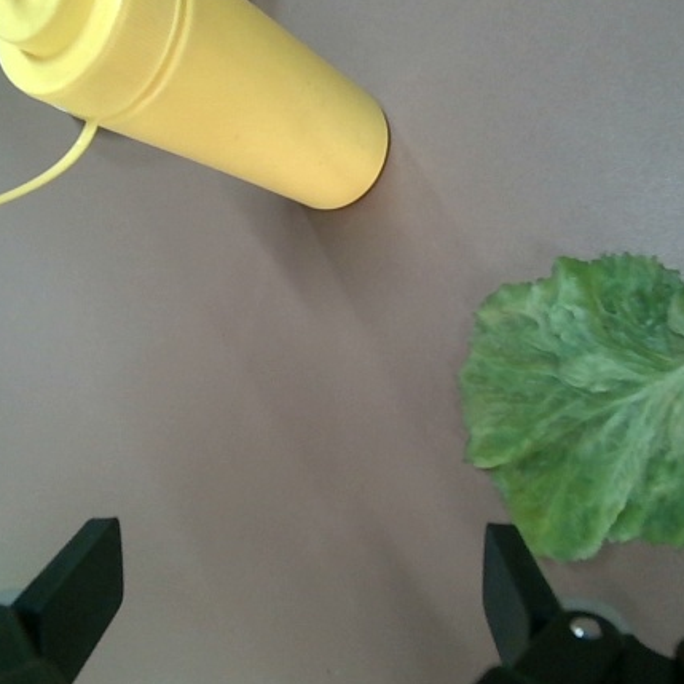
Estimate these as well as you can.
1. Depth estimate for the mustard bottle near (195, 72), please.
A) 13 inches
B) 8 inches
B
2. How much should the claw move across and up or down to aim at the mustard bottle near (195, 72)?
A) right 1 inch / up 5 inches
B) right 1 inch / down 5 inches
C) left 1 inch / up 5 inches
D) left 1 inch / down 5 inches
C
